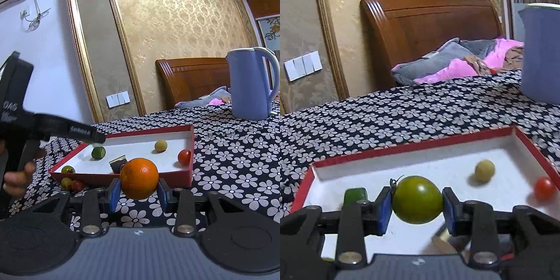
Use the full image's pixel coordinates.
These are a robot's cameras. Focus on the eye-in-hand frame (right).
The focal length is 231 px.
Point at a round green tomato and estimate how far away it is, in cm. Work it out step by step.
Location: (416, 200)
Opposite edges: (416, 175), (418, 224)
Size in pixels = √((418 − 416)² + (224 − 175)²) = 49 px
True size ≈ 3.1 cm
Depth = focal length × true size / size in pixels = 231 × 3.1 / 49 = 14.6 cm
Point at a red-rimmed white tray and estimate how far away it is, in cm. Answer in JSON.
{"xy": [508, 186], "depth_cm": 27.5}
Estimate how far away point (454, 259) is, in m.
0.06
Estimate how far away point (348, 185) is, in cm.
31.4
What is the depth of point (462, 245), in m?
0.19
